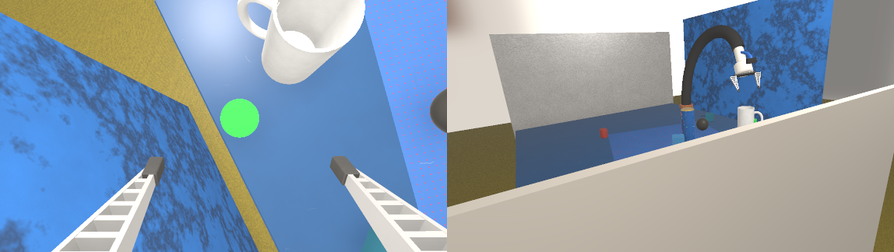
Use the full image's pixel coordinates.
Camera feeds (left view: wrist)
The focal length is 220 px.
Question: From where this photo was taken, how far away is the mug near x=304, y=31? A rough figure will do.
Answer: 264 millimeters

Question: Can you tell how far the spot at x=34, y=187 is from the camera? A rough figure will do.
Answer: 175 millimeters

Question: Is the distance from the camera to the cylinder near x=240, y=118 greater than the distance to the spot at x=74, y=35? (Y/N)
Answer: N

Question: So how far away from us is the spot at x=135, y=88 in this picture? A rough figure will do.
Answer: 485 millimeters

